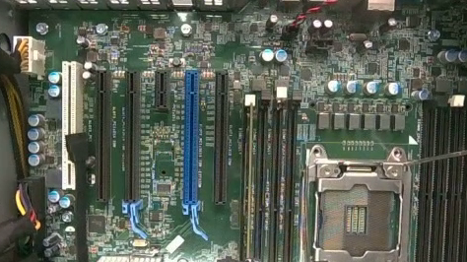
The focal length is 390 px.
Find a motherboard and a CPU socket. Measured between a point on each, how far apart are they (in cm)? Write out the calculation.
Motherboard: pixel (254, 136), depth: about 27.2 cm
CPU socket: pixel (355, 225), depth: about 27.3 cm
Offset across the image: about 9.5 cm
Depth offset = 27.3 - 27.2 = 0.1 cm
Distance = sqrt(offset across the image^2 + depth offset^2) = sqrt(9.5^2 + 0.1^2) = 9.5 cm
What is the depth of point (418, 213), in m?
0.273
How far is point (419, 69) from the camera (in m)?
0.269
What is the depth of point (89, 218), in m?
0.277
